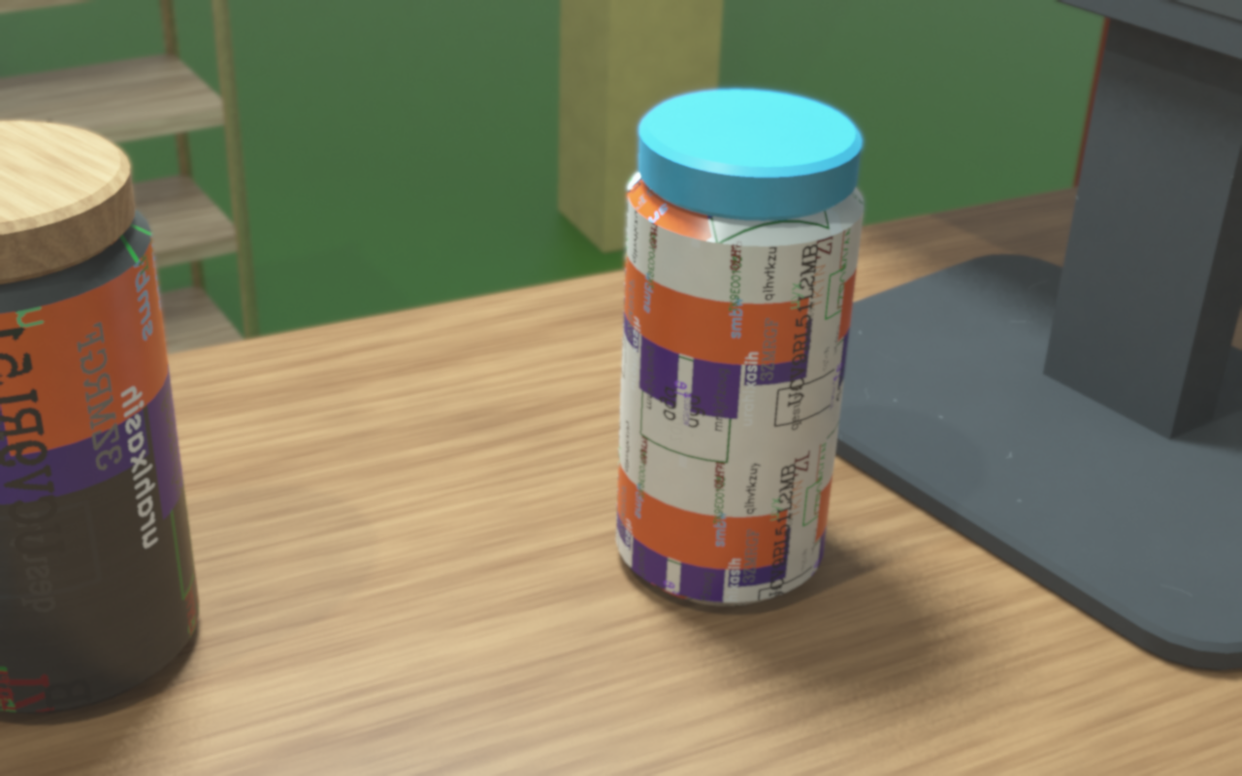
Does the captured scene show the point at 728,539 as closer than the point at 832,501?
Yes

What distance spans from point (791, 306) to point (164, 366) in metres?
0.16

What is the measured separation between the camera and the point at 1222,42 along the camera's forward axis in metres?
0.48

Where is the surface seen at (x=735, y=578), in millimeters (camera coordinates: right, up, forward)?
(33, -55, 464)

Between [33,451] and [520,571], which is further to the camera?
[520,571]

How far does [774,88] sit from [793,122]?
310.6cm

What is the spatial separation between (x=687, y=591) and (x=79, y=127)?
1.28 meters

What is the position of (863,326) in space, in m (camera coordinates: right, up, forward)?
(0.093, 0.024, 0.611)

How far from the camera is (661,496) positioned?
45.8 cm

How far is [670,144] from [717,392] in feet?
0.22

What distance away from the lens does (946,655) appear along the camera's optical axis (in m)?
0.46

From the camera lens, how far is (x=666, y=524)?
1.513 ft

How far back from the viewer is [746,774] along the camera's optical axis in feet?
1.37

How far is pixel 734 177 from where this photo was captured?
0.40 m

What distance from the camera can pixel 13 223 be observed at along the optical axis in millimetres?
358

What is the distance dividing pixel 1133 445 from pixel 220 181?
260.2 centimetres

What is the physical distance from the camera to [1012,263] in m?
0.66

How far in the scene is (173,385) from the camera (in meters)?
0.58

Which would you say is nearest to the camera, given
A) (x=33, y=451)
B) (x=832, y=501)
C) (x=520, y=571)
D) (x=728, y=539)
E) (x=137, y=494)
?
(x=33, y=451)

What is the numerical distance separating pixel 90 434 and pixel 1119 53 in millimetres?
339

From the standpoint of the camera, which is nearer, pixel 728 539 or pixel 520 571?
pixel 728 539

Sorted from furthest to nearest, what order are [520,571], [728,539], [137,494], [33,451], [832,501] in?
[832,501] → [520,571] → [728,539] → [137,494] → [33,451]

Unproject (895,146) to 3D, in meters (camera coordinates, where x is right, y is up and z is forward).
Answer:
(0.548, 0.482, 3.198)
